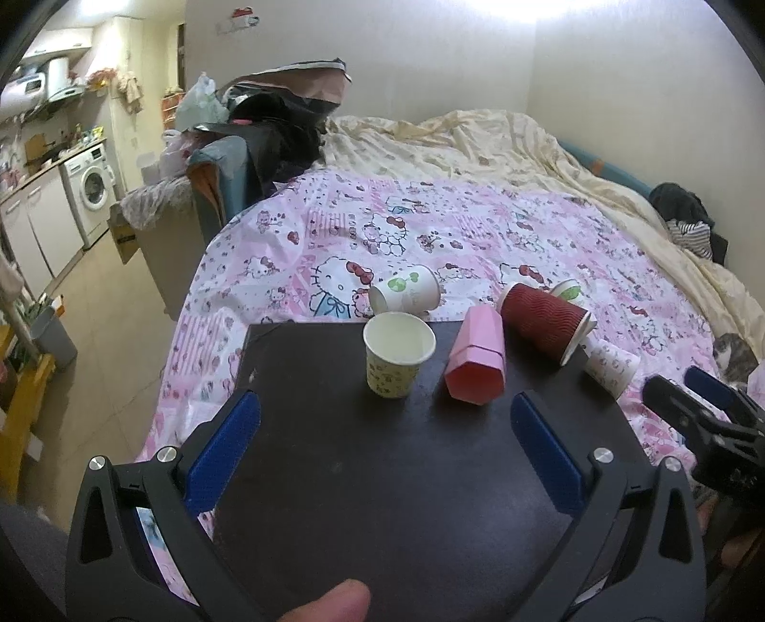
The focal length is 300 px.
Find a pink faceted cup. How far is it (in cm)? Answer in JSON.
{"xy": [475, 360], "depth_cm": 28.0}
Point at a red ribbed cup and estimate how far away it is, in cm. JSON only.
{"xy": [545, 320], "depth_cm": 35.0}
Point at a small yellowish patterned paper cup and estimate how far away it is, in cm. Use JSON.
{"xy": [396, 354], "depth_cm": 27.4}
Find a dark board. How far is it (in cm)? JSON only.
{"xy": [382, 478], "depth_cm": 24.0}
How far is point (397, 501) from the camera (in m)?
0.223
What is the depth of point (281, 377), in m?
0.315
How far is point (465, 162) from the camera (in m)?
1.140
